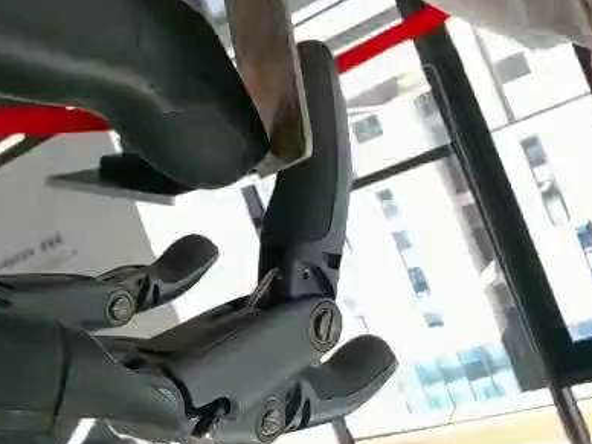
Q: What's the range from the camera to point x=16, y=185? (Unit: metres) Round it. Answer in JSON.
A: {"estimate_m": 3.3}
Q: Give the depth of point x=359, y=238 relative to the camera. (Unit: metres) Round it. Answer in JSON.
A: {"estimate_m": 3.8}
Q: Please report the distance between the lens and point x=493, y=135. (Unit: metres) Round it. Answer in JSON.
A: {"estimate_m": 3.3}
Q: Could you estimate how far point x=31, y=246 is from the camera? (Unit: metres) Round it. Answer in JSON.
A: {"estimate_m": 3.3}
